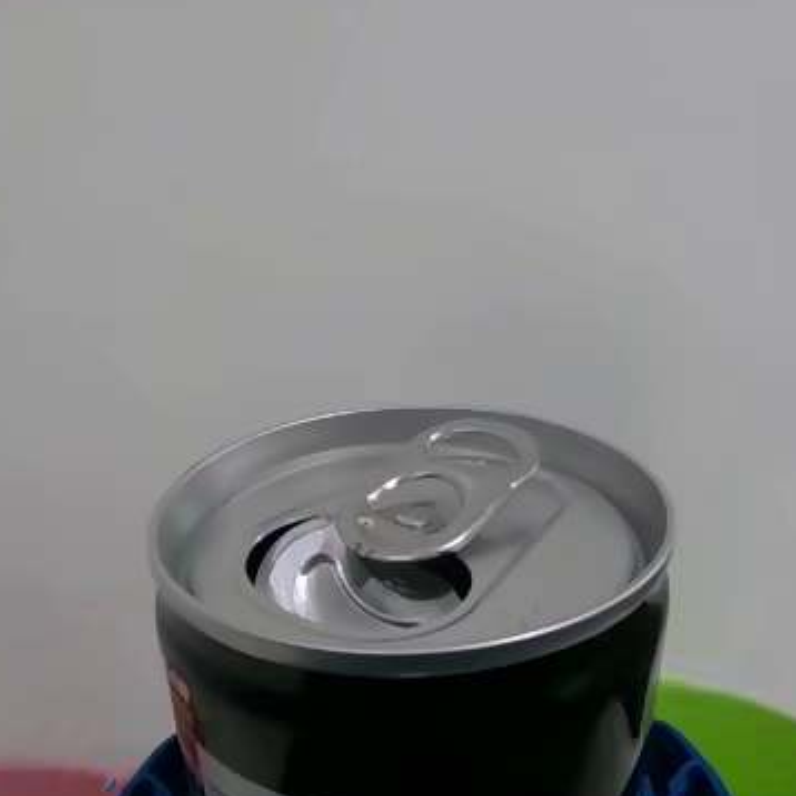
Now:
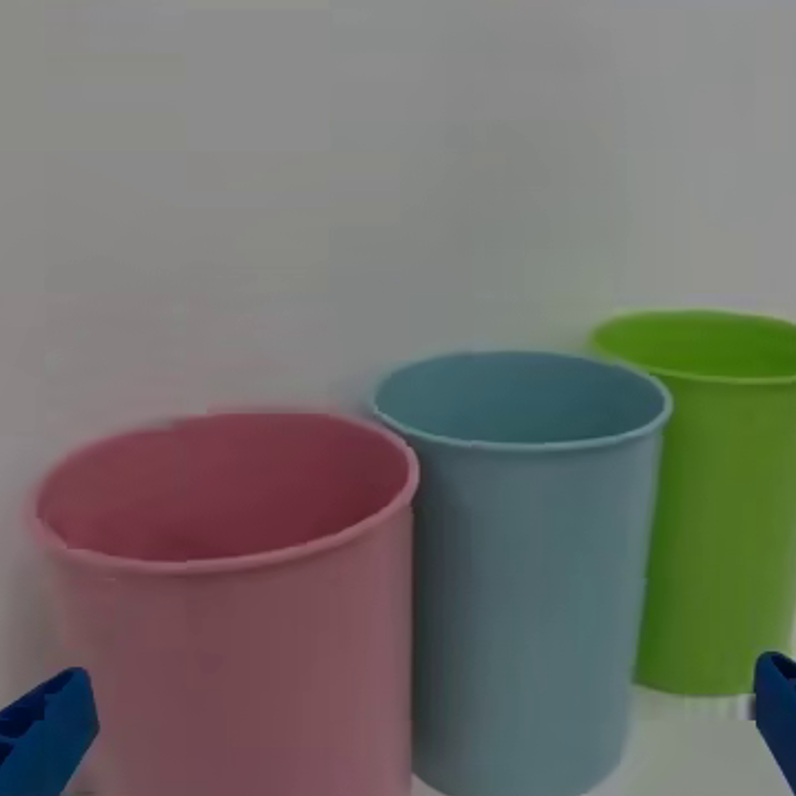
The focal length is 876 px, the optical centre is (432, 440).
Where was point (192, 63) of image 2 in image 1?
[119, 313]
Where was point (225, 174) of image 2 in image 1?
[132, 452]
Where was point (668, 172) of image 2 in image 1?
[708, 522]
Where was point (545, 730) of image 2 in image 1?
out of view
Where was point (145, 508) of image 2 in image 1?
out of view
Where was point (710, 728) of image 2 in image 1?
out of view
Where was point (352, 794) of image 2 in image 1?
out of view
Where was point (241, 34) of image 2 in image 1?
[194, 289]
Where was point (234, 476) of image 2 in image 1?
out of view
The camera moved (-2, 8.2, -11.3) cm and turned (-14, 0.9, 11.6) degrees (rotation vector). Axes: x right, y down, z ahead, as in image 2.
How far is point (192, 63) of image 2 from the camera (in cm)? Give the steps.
Same point in image 1: (119, 313)
Lens distortion: small
Without the rotation = (119, 313) rotated by (14, -0.9, -11.6) degrees = (41, 156)
Disparity in x = 41 - 192 = -151 px
Pixels from centre = 41 - 432 = -391 px
Depth = (focal length · move right - pixels from centre · move ahead) / disparity = (876 · (-2) - (-391) · (-11.3)) / (-151) = (-1752 - 4418.3) / (-151) = -6170.3 / (-151) = 40.9 cm
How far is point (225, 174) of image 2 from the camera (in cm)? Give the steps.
Same point in image 1: (132, 452)
Lens distortion: small
Without the rotation = (132, 452) rotated by (14, -0.9, -11.6) degrees = (98, 299)
Disparity in x = 98 - 225 = -127 px
Pixels from centre = 98 - 432 = -334 px
Depth = (focal length · move right - pixels from centre · move ahead) / disparity = (876 · (-2) - (-334) · (-11.3)) / (-127) = (-1752 - 3774.2) / (-127) = -5526.2 / (-127) = 43.5 cm
